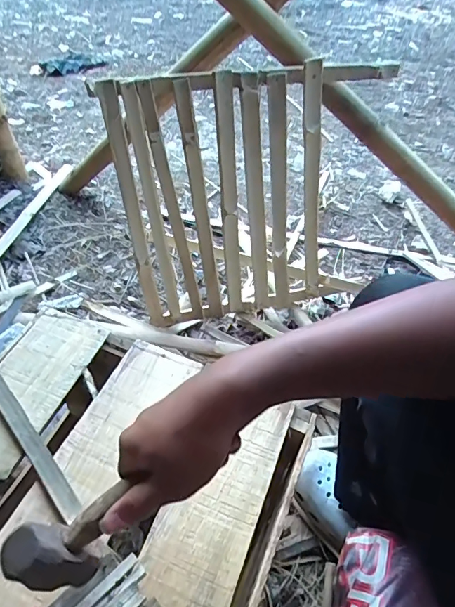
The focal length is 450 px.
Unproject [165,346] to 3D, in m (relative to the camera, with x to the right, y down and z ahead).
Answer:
(-0.128, 0.089, 0.922)

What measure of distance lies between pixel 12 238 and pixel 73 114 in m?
0.790

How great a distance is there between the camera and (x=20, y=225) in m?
1.198

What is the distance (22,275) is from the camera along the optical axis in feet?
3.565

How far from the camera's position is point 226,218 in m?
0.832

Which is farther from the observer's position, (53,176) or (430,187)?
(53,176)

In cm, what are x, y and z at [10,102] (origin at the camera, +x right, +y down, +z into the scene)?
(-85.2, -79.2, 176.1)

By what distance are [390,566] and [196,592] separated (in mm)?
249

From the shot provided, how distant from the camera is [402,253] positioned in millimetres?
1209

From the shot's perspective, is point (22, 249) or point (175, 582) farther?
point (22, 249)

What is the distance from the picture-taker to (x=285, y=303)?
1006mm

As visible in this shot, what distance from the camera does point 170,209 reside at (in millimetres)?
840

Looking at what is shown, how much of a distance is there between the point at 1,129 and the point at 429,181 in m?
1.113

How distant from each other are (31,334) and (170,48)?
84.34 inches

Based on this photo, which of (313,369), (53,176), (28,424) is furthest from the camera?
(53,176)

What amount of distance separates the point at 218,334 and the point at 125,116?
1.488 feet

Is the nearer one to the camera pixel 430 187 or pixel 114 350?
pixel 114 350

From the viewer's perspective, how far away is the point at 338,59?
2.241 meters

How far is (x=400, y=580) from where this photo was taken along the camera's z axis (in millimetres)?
493

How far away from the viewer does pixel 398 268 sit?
117.6cm

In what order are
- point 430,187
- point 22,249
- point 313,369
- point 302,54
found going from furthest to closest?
1. point 22,249
2. point 430,187
3. point 302,54
4. point 313,369

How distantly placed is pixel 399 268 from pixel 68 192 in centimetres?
96.0

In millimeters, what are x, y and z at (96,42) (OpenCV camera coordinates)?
(-667, -1329, 2280)
